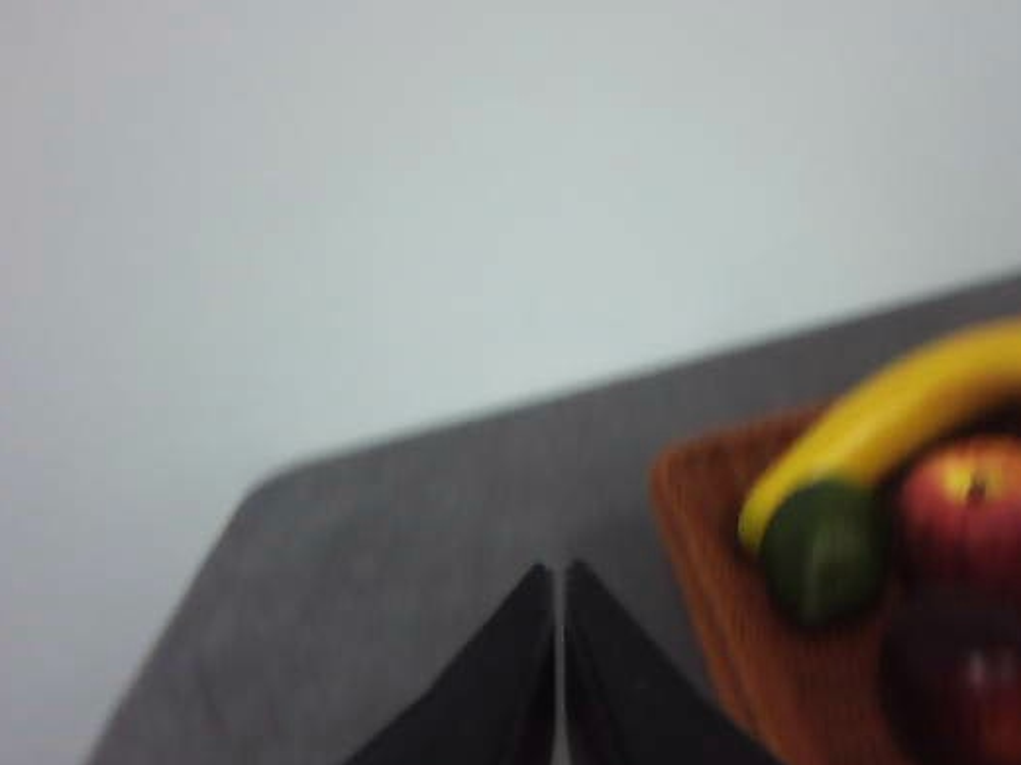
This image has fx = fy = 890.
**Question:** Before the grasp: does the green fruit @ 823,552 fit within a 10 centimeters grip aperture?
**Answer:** yes

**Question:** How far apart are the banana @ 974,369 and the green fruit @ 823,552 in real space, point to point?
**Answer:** 12.4 centimeters

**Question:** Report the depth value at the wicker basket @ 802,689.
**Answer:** 37.7 centimeters

